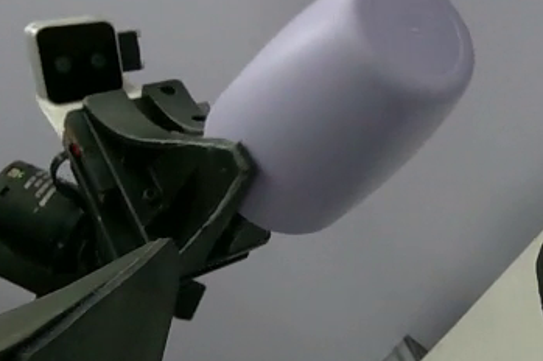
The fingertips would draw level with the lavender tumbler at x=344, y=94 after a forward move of 6.4 cm.
